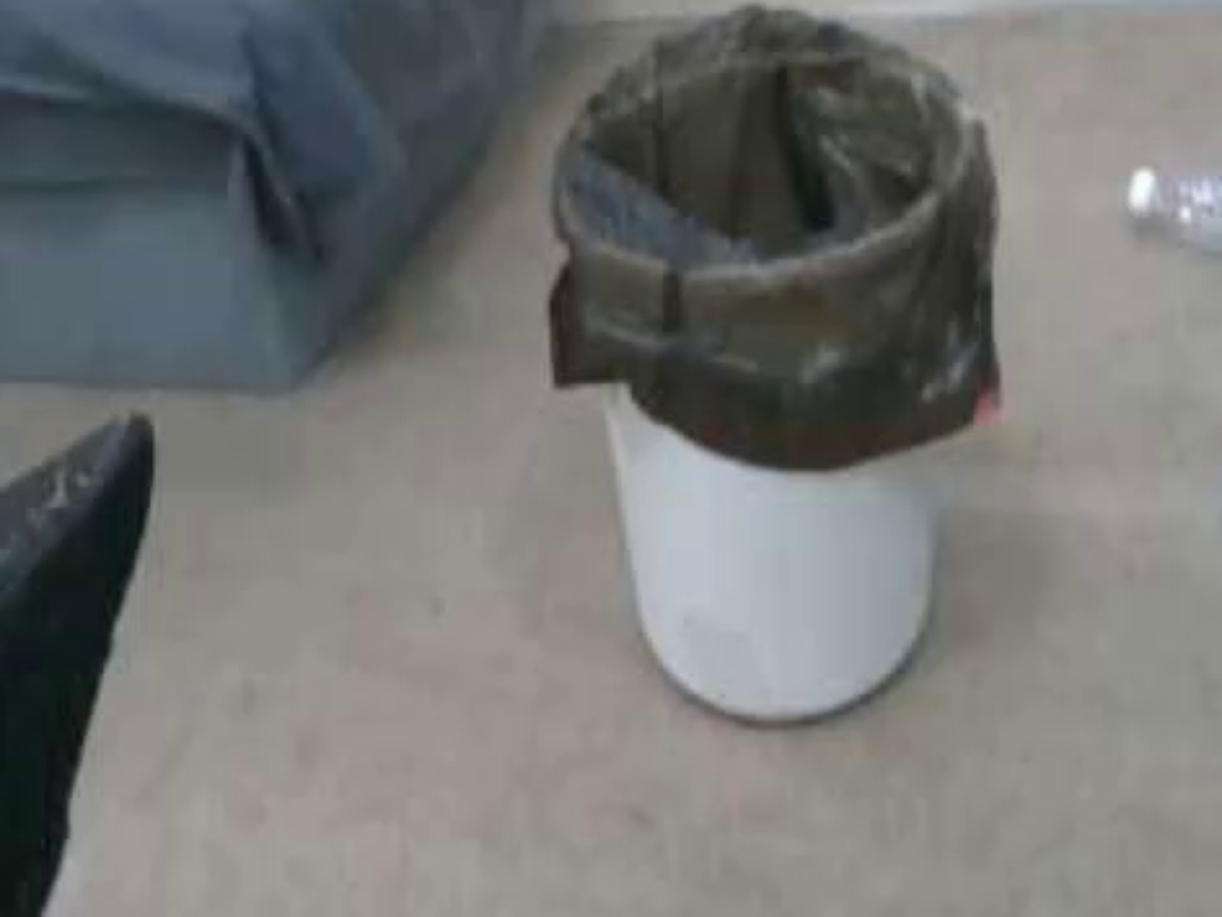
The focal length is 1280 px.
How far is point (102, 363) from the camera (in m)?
1.259
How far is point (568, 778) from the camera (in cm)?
79.1
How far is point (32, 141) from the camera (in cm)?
114.5
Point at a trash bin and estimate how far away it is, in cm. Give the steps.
Position in the image: (770, 576)
Endpoints: (556, 367), (996, 360)
Size in pixels = sqrt((996 - 556)^2 + (367 - 360)^2) = 440 px
Actual size ≈ 24.7 cm
Depth = focal length * actual size / size in pixels = 1280 * 24.7 / 440 = 71.9 cm
